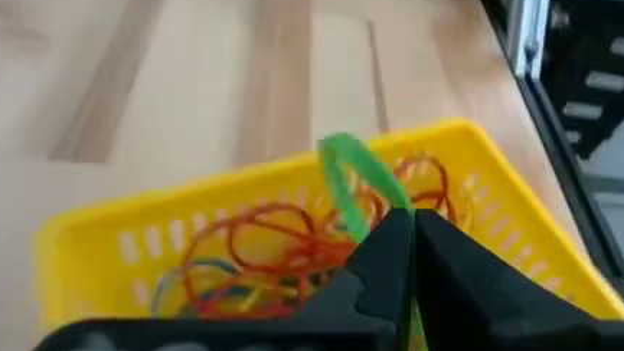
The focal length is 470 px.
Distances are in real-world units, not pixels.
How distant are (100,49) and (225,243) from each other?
162mm

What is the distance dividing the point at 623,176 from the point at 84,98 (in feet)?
5.425

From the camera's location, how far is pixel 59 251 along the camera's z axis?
128 mm

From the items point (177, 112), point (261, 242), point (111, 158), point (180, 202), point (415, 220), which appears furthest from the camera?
point (177, 112)

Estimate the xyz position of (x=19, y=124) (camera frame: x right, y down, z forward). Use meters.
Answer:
(-0.129, -0.023, 0.224)

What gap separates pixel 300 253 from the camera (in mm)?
165

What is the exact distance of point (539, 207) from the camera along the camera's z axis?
0.495 feet

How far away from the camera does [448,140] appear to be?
17.2cm

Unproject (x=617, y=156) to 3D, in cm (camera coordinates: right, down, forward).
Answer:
(106.1, -6.5, 149.0)

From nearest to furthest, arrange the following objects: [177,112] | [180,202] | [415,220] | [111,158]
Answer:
[415,220] → [180,202] → [111,158] → [177,112]

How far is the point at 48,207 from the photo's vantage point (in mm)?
200

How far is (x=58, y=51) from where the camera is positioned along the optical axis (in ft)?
0.839

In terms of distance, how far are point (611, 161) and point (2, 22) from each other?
1688 mm

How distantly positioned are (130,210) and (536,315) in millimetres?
110

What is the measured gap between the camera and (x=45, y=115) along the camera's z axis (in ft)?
0.750

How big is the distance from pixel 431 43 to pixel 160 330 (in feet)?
1.019

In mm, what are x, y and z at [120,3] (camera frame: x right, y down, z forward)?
(-113, -103, 289)

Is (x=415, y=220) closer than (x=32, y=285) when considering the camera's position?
Yes

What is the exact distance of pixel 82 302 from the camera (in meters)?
0.135

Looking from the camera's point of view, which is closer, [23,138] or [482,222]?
[482,222]

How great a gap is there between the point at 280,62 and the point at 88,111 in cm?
10.3

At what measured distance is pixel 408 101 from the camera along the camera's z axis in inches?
10.75
